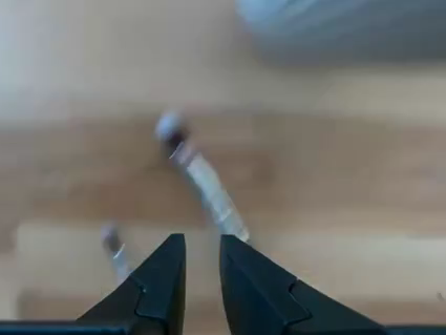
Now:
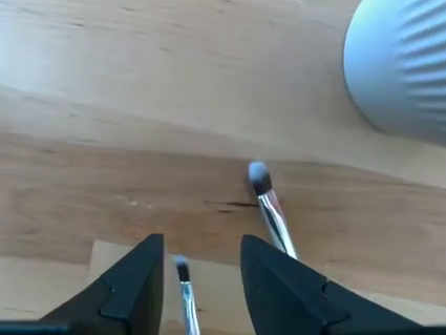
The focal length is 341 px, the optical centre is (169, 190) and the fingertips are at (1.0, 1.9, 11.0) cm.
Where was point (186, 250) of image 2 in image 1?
[114, 220]
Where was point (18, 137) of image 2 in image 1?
out of view
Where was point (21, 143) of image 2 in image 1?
out of view
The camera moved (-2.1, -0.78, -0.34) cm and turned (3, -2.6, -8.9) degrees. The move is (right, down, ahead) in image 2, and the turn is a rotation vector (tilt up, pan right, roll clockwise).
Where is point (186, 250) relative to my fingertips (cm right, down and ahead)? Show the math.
In image 1: (114, 220)
Lens distortion: small
Without the rotation = (114, 220) rotated by (-3, 2.6, 8.9) degrees = (124, 230)
Shift in x = 124 - 186 = -62 px
Pixels from centre = 124 - 169 = -45 px
Depth = (focal length * move right - pixels from centre * move ahead) / shift = (341 * (-2.1) - (-45) * (-0.34)) / (-62) = (-716.1 - 15.3) / (-62) = -731.4 / (-62) = 11.8 cm
Right of the camera = (x - centre x) * depth / focal length = (186 - 169) * 11.8 / 341 = 0.6 cm
Down from the camera = (y - centre y) * depth / focal length = (250 - 190) * 11.8 / 341 = 2.1 cm
Offset = (right, down, depth) - fingertips = (0.6, 2.1, 11.8) - (1.0, 1.9, 11.0) = (-0.4, 0.2, 0.8) cm
Between the fingers? maybe
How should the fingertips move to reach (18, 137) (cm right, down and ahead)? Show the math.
In image 1: out of view, so can't triangulate
Estimated depth ~ 10.9 cm
Right of the camera = (x - centre x) * depth / focal length = (18 - 169) * 10.9 / 341 = -4.8 cm
Down from the camera = (y - centre y) * depth / focal length = (137 - 190) * 10.9 / 341 = -1.7 cm
Offset = (right, down, depth) - fingertips = (-4.8, -1.7, 10.9) - (1.0, 1.9, 11.0) = (-5.8, -3.6, -0.1) cm
Between the fingers? no
